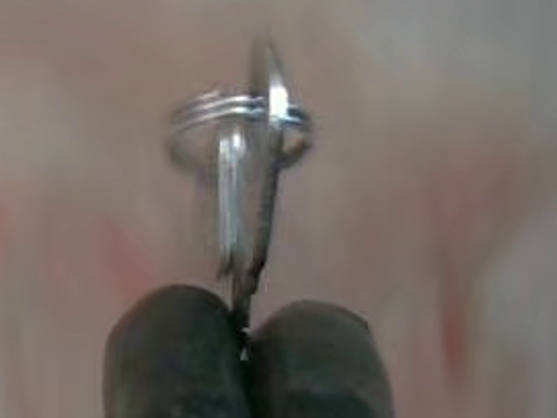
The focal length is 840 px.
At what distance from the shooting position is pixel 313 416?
6.7 centimetres

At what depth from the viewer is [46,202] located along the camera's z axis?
250 millimetres

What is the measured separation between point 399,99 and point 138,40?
78 millimetres

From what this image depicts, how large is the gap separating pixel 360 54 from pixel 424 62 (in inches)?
0.76

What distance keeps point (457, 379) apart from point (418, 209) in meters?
0.108

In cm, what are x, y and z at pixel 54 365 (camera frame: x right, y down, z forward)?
(-8.5, 5.9, 30.2)

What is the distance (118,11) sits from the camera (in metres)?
0.213

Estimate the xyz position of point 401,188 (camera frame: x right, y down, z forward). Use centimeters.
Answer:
(3.8, -0.6, 27.5)

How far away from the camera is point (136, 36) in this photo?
0.218 metres

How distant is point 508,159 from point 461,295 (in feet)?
0.213

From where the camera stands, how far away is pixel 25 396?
1.022 ft

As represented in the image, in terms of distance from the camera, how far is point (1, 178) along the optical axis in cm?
24.0

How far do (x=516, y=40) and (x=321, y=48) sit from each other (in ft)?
0.183

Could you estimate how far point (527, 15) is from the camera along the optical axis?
0.241 metres

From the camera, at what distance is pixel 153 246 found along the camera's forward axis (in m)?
0.269

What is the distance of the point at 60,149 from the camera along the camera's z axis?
237mm

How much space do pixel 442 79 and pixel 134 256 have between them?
0.356 feet

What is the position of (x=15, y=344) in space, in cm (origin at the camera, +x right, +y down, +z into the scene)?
(-9.6, 4.9, 29.1)
